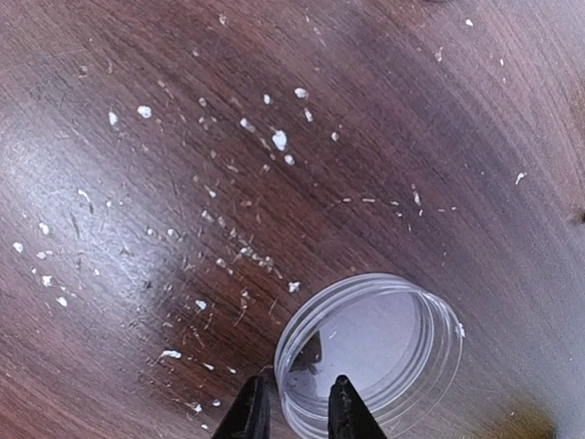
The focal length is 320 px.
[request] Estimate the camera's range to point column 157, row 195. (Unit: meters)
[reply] 0.087
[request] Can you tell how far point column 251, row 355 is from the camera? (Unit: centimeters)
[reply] 10.0
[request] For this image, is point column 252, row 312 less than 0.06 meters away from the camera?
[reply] no
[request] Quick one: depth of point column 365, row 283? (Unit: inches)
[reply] 4.1
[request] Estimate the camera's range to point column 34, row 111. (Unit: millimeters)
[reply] 74
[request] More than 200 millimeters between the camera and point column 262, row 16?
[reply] no
